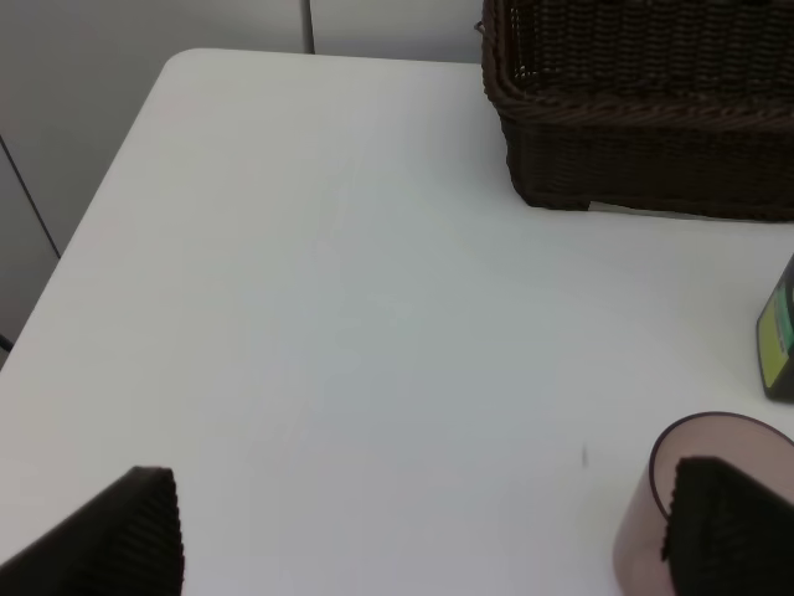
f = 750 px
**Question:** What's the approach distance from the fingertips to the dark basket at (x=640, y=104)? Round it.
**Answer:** Approx. 0.36 m.

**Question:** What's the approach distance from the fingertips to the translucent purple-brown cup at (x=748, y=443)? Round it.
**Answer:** Approx. 0.17 m.

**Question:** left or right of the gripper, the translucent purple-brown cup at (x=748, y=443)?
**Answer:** Should be right.

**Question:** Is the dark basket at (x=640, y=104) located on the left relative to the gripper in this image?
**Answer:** No

